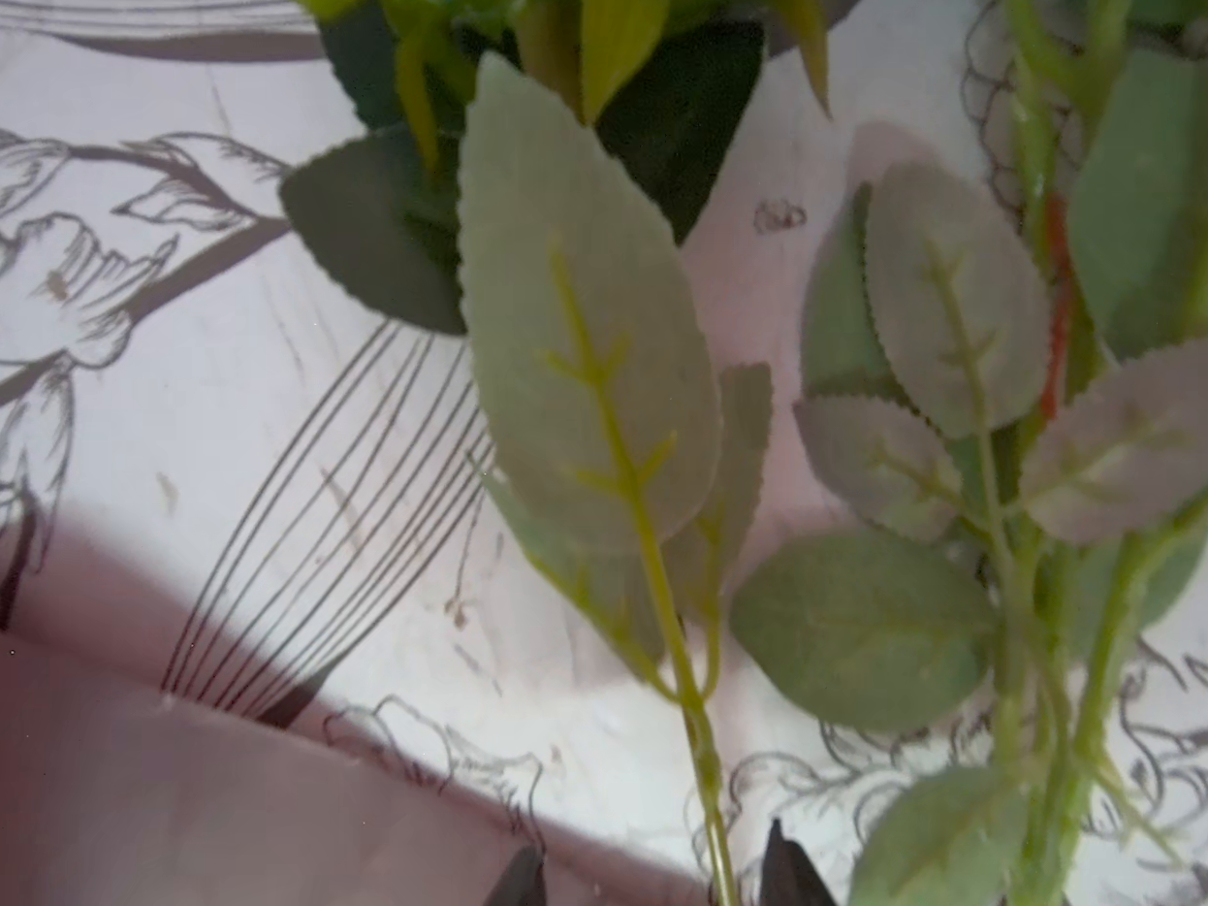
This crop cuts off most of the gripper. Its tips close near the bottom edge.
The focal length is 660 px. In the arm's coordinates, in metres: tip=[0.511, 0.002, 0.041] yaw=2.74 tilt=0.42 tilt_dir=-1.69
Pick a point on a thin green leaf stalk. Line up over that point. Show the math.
Thin green leaf stalk: at (711, 780)
Going straight down, the gripper lands at: (662, 793)
Offset right in the image ≈ 0.009 m
Offset up in the image ≈ 0.005 m
Image right, in the arm's axes = (cos(yaw), sin(yaw)) = (cos(2.74), sin(2.74)) = (-0.920, 0.391)
Image up, in the arm's axes = (-sin(yaw), cos(yaw)) = (-0.391, -0.920)
Move = offset right · image right + offset up · image up = 0.009 · (-0.920, 0.391) + 0.005 · (-0.391, -0.920) = (-0.010, -0.001) m
Goal = tip + move = (0.511, 0.002) + (-0.010, -0.001) = (0.501, 0.001) m
Length of the move = √((-0.010)² + (-0.001)²) = 0.010 m
Lined up before moving (within 0.02 m)? 0.010 < 0.02, so yes
